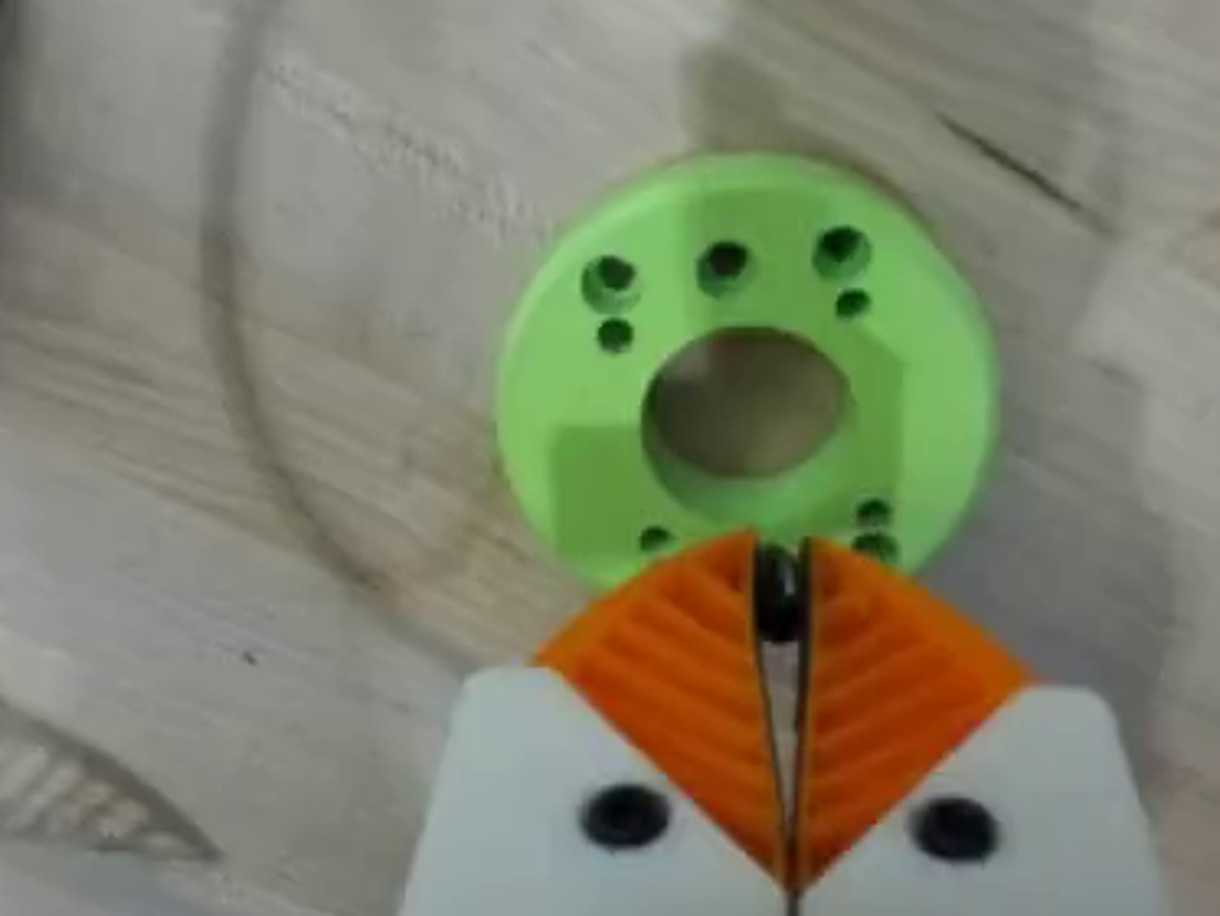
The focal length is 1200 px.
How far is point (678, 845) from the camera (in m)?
0.141
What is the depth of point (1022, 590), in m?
0.249
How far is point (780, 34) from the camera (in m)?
0.198
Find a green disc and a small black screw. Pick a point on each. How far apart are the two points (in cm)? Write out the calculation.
Green disc: at (740, 240), depth ≈ 19.4 cm
Small black screw: at (626, 816), depth ≈ 14.8 cm
Offset across the image ≈ 8.2 cm
Depth offset = 19.4 − 14.8 = 4.6 cm
Straight-line distance = √(offset across the image² + depth offset²) = √(8.2² + 4.6²) = 9.4 cm
